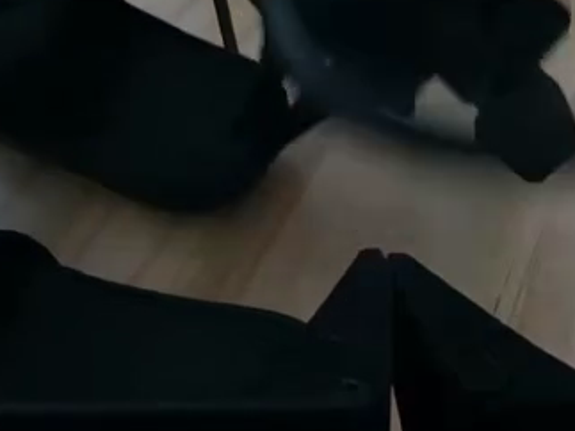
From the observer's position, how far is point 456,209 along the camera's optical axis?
0.865 feet

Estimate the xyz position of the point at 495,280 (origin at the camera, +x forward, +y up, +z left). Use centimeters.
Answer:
(23.9, -2.7, -8.8)

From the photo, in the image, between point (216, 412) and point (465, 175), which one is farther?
point (465, 175)

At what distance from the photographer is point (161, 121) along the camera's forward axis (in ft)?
0.928

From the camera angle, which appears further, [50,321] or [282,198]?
[282,198]

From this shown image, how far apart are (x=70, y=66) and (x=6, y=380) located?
0.527 feet

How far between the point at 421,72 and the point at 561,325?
12.9 centimetres

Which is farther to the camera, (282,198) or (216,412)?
(282,198)

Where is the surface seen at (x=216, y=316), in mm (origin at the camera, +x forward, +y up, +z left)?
(232, -39, 27)

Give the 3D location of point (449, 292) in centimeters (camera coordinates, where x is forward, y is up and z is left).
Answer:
(8.5, -1.2, -2.4)

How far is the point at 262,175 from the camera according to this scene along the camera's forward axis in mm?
294

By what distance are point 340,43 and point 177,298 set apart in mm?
130

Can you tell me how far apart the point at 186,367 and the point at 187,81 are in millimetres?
147

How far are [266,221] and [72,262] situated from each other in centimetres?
9.3

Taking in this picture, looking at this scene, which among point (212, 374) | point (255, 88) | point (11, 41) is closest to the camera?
point (212, 374)

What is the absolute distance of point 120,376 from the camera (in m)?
0.223

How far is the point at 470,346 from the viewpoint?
68mm

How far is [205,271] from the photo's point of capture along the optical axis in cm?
26.6

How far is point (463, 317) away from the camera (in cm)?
7.6

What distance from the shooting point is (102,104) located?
0.972 ft

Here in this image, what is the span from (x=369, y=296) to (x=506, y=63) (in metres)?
0.098

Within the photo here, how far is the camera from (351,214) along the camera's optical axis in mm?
271

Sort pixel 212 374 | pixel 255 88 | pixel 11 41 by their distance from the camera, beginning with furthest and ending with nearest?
pixel 11 41 > pixel 255 88 > pixel 212 374
